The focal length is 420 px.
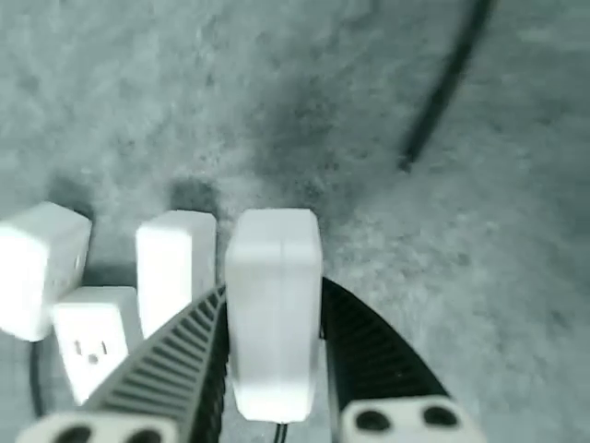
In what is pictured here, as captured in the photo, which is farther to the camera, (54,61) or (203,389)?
(54,61)

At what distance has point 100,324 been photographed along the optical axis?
15.6cm

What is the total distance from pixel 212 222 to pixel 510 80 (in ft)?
0.371

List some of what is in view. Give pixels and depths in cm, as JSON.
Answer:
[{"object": "white socket block", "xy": [273, 269], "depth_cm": 9.7}]

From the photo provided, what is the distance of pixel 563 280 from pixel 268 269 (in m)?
0.121

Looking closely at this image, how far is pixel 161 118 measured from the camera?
0.508 feet

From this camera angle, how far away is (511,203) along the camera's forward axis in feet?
0.489

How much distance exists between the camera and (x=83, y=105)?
15.7cm

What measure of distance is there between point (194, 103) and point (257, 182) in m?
0.036

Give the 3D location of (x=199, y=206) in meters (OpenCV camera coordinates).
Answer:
(-0.034, -0.004, 0.163)

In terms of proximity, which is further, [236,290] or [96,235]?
[96,235]

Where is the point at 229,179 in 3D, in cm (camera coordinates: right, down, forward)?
(-2.2, -1.4, 15.8)

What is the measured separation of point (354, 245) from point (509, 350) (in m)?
0.075

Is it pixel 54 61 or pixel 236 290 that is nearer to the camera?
pixel 236 290

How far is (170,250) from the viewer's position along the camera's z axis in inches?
5.37

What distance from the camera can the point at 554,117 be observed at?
0.139m

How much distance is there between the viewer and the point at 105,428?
0.231ft

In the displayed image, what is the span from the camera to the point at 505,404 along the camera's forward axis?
0.177 metres
